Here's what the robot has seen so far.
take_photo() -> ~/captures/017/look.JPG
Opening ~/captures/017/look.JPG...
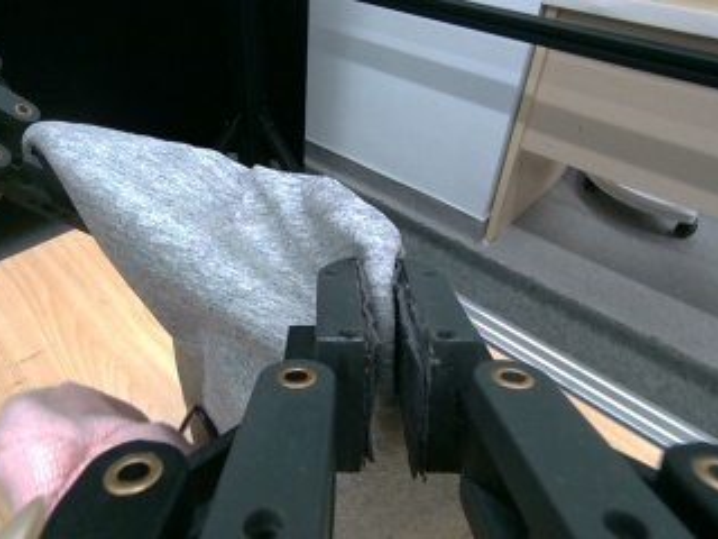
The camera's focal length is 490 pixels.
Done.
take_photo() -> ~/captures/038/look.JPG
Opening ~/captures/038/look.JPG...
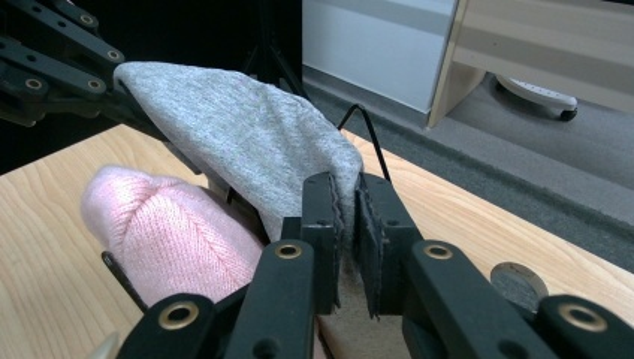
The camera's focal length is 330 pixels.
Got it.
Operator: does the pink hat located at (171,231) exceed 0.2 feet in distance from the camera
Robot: Yes
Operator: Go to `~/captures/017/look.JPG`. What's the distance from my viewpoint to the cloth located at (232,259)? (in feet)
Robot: 0.4
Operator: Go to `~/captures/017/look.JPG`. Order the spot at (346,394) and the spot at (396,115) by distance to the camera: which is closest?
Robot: spot at (346,394)
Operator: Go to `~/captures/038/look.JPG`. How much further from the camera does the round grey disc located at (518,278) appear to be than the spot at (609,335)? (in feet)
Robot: 0.9
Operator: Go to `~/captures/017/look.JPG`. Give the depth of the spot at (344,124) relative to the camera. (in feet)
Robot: 5.5
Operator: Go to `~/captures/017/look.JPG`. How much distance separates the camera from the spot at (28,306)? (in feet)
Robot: 1.4
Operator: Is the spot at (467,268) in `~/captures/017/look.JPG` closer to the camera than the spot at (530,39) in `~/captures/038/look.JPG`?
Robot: No
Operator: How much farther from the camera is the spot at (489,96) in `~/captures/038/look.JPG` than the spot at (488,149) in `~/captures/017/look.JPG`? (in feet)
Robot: 0.9
